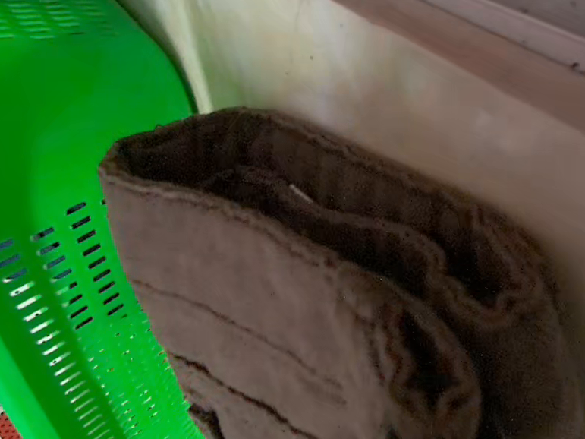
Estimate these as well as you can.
the spot at pixel (x=204, y=305) distance from the spot at pixel (x=34, y=390) (centimetres) = 13
the spot at pixel (x=34, y=390) distance from viewpoint (centimetres) = 25
deeper object, the spot at pixel (x=566, y=218) vs the spot at pixel (x=290, y=73) = spot at pixel (x=290, y=73)
